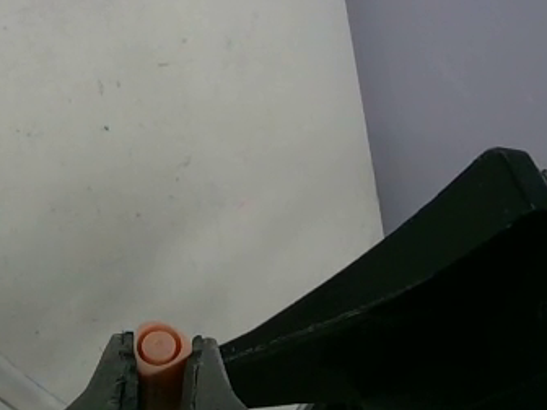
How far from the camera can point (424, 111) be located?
75.9 cm

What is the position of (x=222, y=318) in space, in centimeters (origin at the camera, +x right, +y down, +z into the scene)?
(-3.3, 7.2, 40.0)

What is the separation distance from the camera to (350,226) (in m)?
0.658

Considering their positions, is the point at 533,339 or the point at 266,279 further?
the point at 266,279

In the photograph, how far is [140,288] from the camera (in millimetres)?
326

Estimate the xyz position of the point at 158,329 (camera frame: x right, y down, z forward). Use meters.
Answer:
(-0.024, 0.026, 0.128)

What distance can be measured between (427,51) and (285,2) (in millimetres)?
248

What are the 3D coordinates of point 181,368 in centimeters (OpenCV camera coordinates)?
(-1.9, 3.3, 12.5)

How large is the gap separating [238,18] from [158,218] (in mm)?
187

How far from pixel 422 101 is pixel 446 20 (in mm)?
91

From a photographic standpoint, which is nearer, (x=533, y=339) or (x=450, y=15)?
(x=533, y=339)

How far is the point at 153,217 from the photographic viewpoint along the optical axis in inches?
13.50

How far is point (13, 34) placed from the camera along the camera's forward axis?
263 millimetres

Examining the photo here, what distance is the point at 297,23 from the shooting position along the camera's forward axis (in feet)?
1.874

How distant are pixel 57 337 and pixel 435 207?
0.585ft

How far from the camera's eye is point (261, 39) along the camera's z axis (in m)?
0.497

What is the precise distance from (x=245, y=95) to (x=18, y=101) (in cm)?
22.1

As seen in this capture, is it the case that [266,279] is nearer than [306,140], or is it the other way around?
[266,279]

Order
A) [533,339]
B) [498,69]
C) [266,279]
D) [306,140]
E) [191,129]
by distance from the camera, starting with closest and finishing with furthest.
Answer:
[533,339] < [191,129] < [266,279] < [306,140] < [498,69]

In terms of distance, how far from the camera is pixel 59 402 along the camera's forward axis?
0.259 meters

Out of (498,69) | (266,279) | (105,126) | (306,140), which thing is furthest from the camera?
(498,69)

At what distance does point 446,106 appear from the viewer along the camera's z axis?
749mm

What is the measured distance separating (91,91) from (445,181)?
0.550 metres
